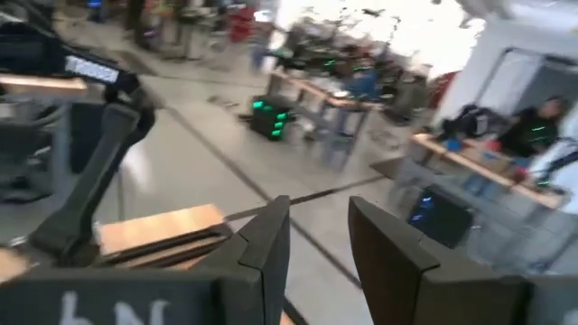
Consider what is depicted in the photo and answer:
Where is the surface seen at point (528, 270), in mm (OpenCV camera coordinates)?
(2238, 1013, 2667)

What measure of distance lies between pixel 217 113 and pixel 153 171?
1750 millimetres

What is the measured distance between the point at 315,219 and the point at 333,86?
68.52 inches

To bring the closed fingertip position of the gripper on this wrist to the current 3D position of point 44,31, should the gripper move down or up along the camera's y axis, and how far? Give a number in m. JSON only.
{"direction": "up", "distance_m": 0.174}

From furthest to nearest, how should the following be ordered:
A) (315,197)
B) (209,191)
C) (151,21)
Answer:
(151,21)
(315,197)
(209,191)

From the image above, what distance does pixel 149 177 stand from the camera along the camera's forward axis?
2.314m

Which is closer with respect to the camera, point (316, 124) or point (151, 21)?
point (316, 124)

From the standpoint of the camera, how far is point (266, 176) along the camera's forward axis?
287.6cm

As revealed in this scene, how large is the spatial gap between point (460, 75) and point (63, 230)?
5.069 m

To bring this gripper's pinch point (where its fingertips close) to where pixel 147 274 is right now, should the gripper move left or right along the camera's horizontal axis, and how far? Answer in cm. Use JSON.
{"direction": "left", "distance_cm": 2.8}

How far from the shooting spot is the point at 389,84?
4.599 metres

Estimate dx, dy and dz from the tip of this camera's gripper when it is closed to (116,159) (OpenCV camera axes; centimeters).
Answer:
(-34.4, -2.2, 45.5)

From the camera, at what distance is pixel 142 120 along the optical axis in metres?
0.574

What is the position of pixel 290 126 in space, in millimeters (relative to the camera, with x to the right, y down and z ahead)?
(33, -461, 3884)

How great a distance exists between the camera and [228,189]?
250.9 cm

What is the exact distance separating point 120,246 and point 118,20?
5978 mm

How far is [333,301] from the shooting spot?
5.753ft

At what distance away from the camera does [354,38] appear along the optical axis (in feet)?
14.954

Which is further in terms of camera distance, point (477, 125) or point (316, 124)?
point (316, 124)

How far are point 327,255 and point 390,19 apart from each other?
3.856 meters

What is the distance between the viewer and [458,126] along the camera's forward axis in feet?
9.684

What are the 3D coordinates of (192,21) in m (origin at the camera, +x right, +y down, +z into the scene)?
(-1.710, -2.522, 5.193)

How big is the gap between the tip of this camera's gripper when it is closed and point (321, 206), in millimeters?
2611

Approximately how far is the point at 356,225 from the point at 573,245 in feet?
11.988

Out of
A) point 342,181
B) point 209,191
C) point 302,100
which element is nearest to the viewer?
point 209,191

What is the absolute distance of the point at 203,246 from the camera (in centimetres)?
75.1

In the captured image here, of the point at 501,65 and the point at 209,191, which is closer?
the point at 209,191
